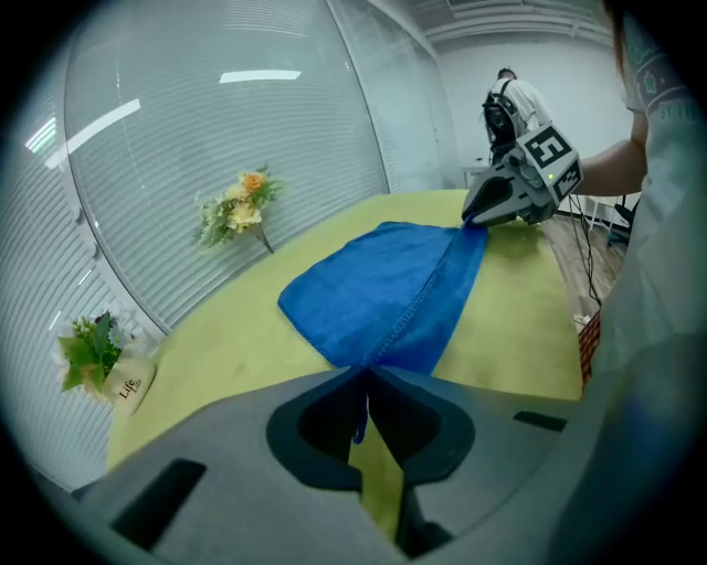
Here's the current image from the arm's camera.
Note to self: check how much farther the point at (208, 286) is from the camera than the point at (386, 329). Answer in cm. 20.4
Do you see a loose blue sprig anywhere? no
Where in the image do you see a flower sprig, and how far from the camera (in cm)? (236, 210), 31.7 cm
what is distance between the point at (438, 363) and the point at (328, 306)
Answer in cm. 13.2
